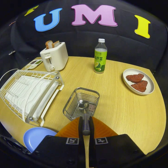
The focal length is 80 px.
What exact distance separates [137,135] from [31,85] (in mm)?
553

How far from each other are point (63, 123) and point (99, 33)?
0.670 meters

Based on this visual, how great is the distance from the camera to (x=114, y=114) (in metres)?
0.232

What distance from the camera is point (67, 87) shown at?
0.347 metres

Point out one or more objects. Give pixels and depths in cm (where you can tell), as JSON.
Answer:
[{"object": "perforated floor", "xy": [79, 113], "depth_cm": 23.6}, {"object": "round pale-blue plate", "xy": [35, 137]}, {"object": "pale wooden table", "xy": [122, 107], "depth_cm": 24.9}]

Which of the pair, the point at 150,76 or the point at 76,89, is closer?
the point at 76,89

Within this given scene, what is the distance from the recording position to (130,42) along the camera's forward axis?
17.43 inches

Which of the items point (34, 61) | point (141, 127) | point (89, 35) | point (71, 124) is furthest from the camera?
point (34, 61)

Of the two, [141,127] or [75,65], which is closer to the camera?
[141,127]

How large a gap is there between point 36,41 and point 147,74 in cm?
105.4

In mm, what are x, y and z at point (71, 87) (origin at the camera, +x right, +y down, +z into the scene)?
(-56, 16, 345)

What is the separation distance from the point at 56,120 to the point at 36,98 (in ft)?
0.492

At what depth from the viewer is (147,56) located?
19.00 inches

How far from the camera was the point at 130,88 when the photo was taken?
291 millimetres

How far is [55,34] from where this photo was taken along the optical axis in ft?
1.642

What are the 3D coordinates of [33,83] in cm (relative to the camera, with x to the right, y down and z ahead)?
(-28.8, -0.7, 36.5)

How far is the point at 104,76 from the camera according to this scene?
383 millimetres

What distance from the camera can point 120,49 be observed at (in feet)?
1.706
